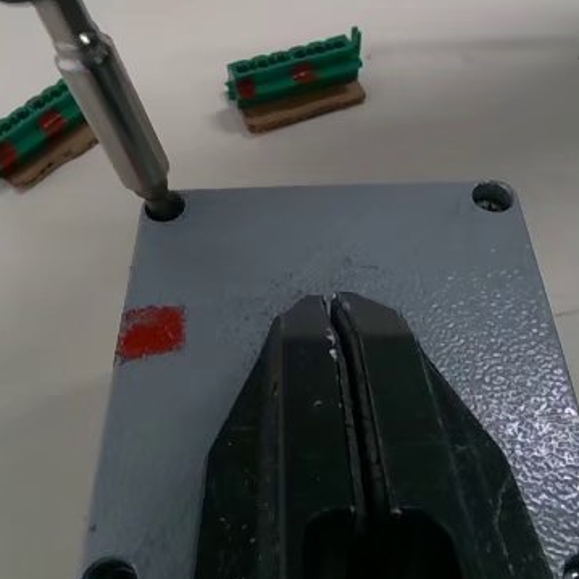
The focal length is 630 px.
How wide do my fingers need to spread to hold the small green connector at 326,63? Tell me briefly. Close to 1.5 cm.
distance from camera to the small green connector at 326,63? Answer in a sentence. That's 21.5 cm.
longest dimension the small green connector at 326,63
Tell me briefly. Probably 4.7 cm.
